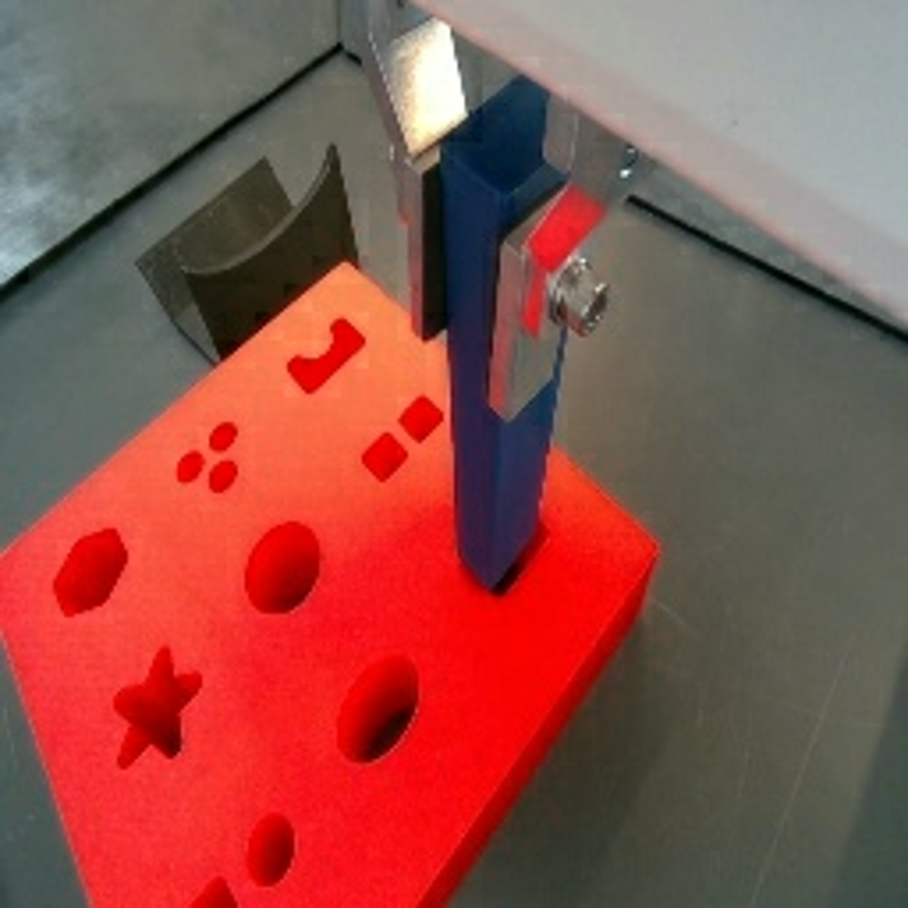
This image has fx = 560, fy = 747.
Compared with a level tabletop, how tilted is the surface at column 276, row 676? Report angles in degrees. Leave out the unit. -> 1
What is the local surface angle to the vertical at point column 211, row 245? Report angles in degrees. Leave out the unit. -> 37
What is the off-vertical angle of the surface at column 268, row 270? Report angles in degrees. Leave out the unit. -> 3
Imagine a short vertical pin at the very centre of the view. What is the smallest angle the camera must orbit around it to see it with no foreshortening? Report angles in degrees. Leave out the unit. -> 52
